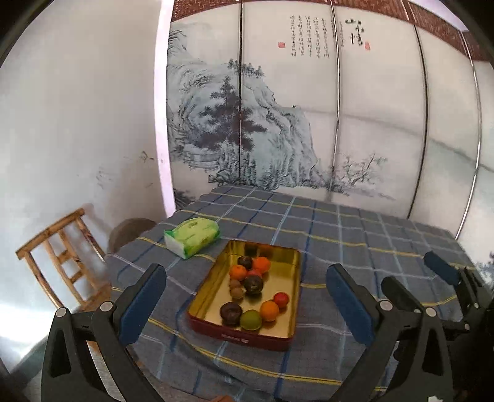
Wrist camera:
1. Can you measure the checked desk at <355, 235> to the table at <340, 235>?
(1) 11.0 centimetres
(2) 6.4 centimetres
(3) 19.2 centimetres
2
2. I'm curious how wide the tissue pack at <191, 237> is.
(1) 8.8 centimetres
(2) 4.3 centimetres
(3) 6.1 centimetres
1
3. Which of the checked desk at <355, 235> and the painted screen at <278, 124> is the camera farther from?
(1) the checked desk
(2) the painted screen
2
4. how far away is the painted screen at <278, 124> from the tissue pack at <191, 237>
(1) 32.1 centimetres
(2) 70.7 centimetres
2
